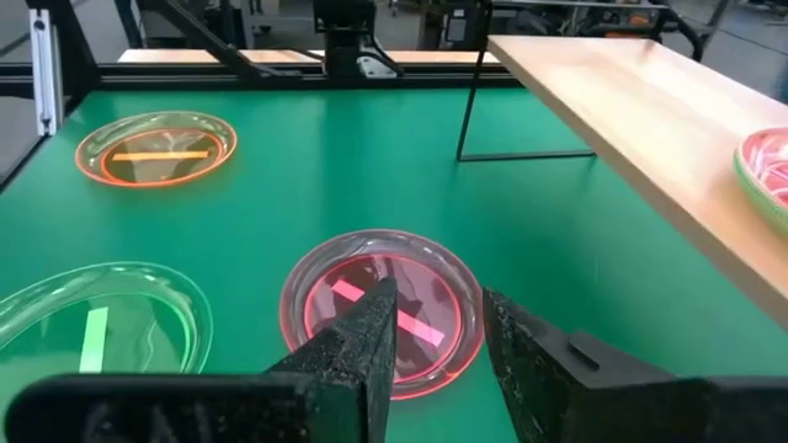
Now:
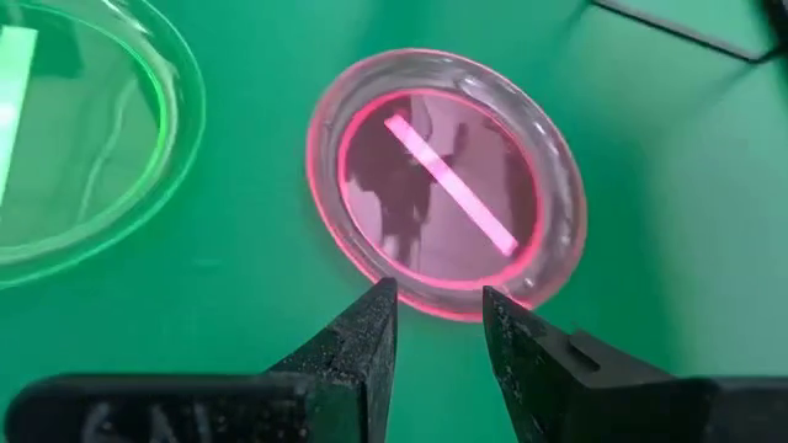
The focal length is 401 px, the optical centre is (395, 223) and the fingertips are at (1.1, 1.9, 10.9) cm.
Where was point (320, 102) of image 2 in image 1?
[285, 285]
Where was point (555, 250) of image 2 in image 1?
[474, 331]
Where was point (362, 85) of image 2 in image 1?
[312, 265]
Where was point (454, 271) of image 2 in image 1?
[404, 369]
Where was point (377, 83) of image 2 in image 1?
[322, 260]
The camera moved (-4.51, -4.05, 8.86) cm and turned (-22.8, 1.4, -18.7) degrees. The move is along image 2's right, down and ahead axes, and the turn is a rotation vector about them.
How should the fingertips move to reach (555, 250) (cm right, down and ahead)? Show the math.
Same point in image 1: (474, 331)
Lens distortion: small
With the camera's turn undone = (474, 331) rotated by (22.8, -1.4, 18.7) degrees = (450, 189)
Parallax in x = 450 - 555 = -105 px
Pixels from centre = 450 - 395 = 55 px
Depth = (focal length * move right - pixels from centre * move ahead) / parallax = (401 * (-4.51) - 55 * 8.86) / (-105) = (-1808.51 - 487.3) / (-105) = -2295.81 / (-105) = 21.9 cm
Right of the camera = (x - centre x) * depth / focal length = (555 - 395) * 21.9 / 401 = 8.7 cm
Down from the camera = (y - centre y) * depth / focal length = (250 - 223) * 21.9 / 401 = 1.5 cm
Offset = (right, down, depth) - fingertips = (8.7, 1.5, 21.9) - (1.1, 1.9, 10.9) = (7.6, -0.4, 11.0) cm
Between the fingers? no
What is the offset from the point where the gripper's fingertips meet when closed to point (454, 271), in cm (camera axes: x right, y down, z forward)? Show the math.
Same point in image 1: (404, 369)
Lens distortion: small
With the camera's turn undone = (404, 369) rotated by (22.8, -1.4, 18.7) degrees = (375, 200)
Parallax in x = 375 - 454 = -79 px
Pixels from centre = 375 - 395 = -20 px
Depth = (focal length * move right - pixels from centre * move ahead) / parallax = (401 * (-4.51) - (-20) * 8.86) / (-79) = (-1808.51 - (-177.2)) / (-79) = -1631.31 / (-79) = 20.6 cm
Right of the camera = (x - centre x) * depth / focal length = (454 - 395) * 20.6 / 401 = 3.0 cm
Down from the camera = (y - centre y) * depth / focal length = (271 - 223) * 20.6 / 401 = 2.5 cm
Offset = (right, down, depth) - fingertips = (3.0, 2.5, 20.6) - (1.1, 1.9, 10.9) = (1.9, 0.6, 9.7) cm
Between the fingers? no
